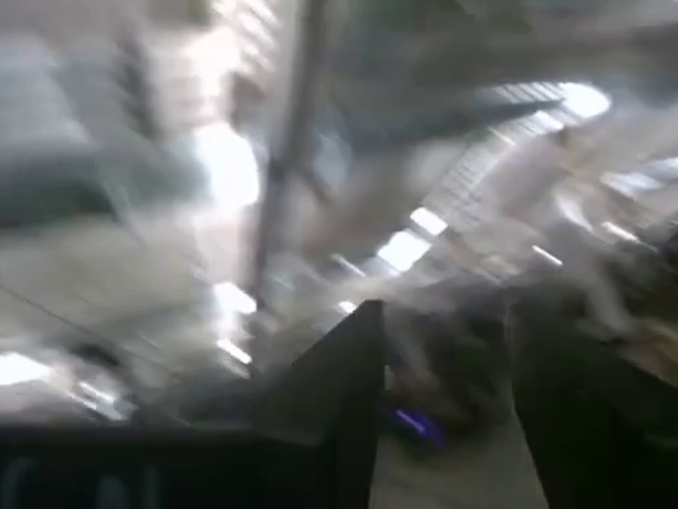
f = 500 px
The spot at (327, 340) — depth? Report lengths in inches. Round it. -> Approx. 4 inches.
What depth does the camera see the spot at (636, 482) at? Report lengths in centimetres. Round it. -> Approx. 6 centimetres.
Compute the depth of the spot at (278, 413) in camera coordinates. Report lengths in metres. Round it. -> Approx. 0.07 metres.
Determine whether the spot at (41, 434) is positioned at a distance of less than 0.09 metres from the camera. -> Yes.
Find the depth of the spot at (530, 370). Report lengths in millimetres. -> Approx. 91 millimetres.
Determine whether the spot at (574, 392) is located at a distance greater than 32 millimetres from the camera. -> Yes.
